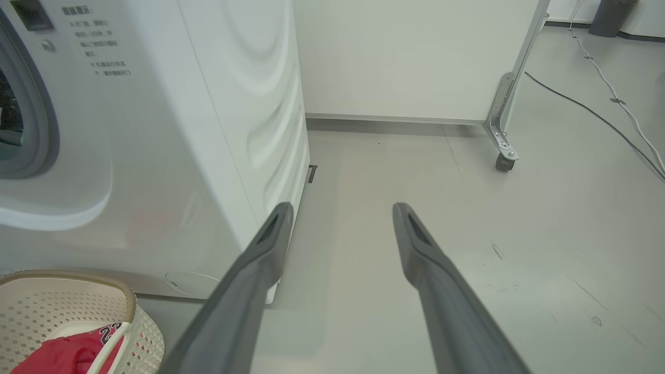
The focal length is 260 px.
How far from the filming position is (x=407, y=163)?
0.82 m

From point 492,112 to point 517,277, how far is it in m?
0.55

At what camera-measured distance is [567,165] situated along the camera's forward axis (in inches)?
30.61

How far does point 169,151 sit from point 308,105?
2.260ft

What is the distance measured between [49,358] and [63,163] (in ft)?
1.00

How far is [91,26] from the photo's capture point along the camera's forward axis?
6.53 inches

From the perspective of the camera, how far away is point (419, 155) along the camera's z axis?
2.788ft

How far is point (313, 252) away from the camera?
1.930 feet

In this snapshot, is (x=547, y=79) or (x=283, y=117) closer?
(x=283, y=117)

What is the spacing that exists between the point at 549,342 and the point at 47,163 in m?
0.79

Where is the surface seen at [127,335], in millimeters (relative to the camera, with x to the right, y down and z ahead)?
(-269, 175, 330)

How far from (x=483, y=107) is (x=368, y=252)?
0.62 metres

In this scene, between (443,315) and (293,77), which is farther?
(293,77)

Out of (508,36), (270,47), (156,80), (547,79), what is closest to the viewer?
(156,80)

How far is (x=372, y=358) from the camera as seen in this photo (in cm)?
42.6

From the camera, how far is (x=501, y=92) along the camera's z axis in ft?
2.50

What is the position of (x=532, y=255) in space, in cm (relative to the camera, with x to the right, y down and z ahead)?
(45.8, 11.5, 55.4)

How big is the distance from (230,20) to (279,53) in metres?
0.20

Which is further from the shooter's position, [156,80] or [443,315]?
[156,80]

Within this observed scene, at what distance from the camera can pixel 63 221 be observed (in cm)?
34.4

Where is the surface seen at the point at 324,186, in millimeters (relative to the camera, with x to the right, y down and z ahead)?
(-14, -56, 757)

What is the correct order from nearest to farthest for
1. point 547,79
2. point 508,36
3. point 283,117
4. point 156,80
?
point 156,80 → point 283,117 → point 508,36 → point 547,79

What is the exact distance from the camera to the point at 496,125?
83.2 centimetres
